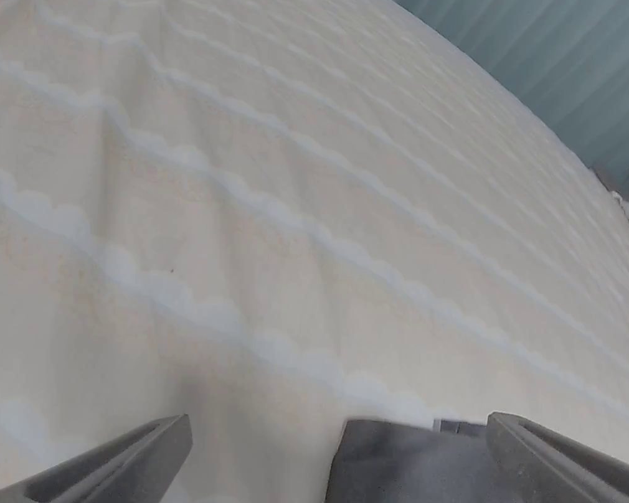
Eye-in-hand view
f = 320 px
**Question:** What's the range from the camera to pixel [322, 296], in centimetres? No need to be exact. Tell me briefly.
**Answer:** The distance from the camera to pixel [322, 296] is 17 cm.

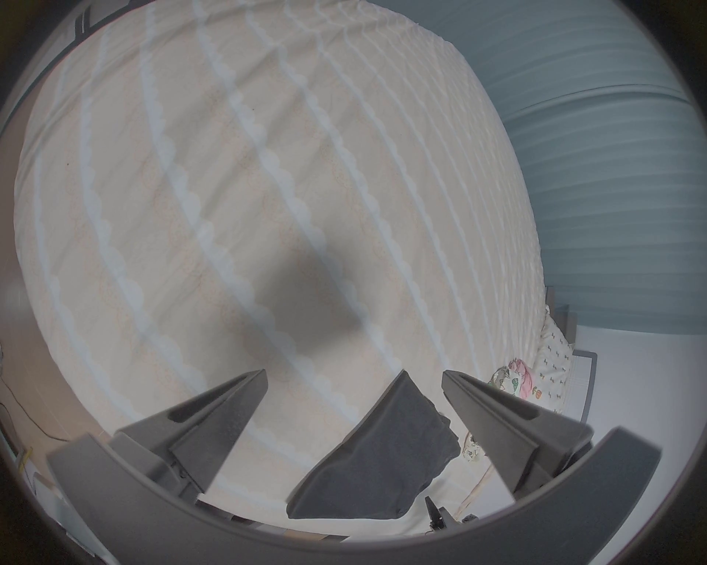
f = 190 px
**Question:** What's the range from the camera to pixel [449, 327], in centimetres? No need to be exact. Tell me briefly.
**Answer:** The distance from the camera to pixel [449, 327] is 28 cm.

